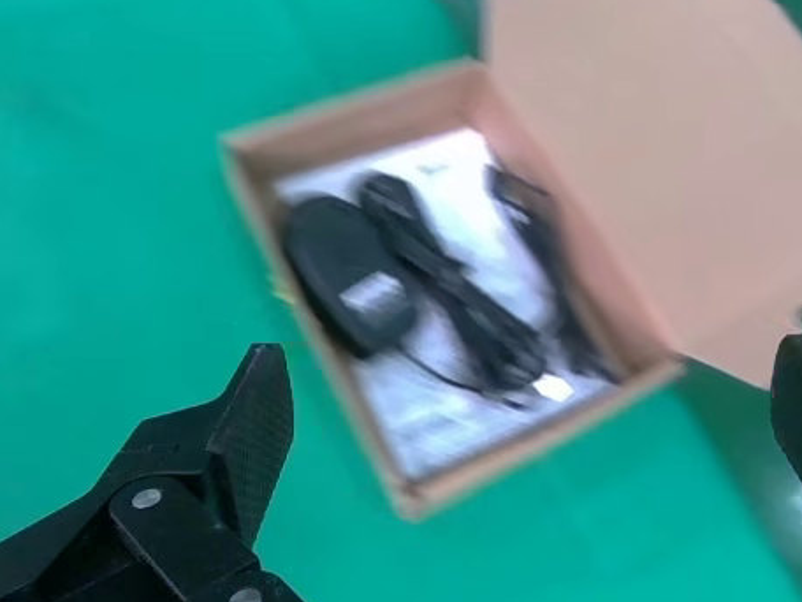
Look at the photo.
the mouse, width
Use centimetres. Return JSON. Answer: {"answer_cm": 5.5}
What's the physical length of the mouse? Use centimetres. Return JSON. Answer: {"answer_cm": 10.3}
